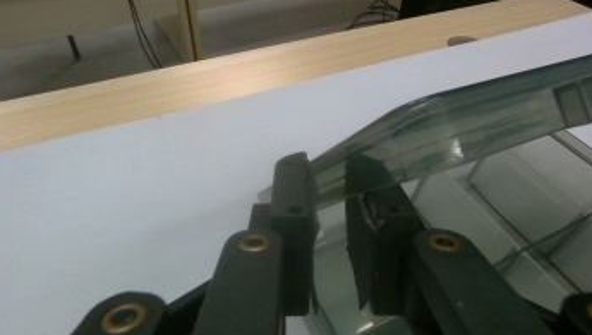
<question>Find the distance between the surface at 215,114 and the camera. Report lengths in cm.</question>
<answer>29.1 cm</answer>
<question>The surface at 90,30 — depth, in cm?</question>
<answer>118.1 cm</answer>
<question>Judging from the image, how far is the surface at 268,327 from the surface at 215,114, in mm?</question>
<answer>253 mm</answer>
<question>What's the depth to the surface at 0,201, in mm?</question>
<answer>223 mm</answer>
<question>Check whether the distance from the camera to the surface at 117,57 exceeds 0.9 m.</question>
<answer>Yes</answer>
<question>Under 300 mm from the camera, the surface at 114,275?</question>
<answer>Yes</answer>
